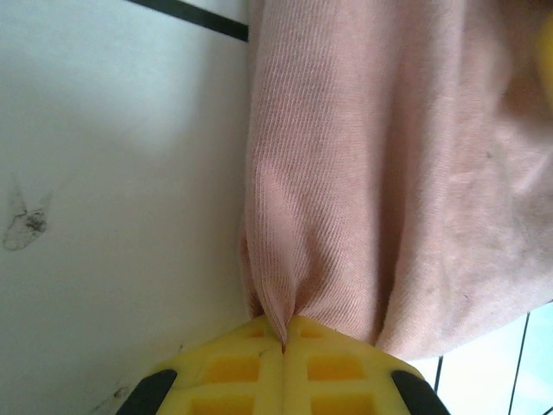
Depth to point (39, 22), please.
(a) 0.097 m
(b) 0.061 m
(b) 0.061 m

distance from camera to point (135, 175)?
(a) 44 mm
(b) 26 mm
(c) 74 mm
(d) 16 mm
(c) 74 mm

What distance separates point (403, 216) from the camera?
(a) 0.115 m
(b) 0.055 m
(a) 0.115 m

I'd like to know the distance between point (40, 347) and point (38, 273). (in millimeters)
16 mm

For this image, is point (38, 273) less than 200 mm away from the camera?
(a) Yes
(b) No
(a) Yes

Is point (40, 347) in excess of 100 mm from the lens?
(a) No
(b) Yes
(a) No

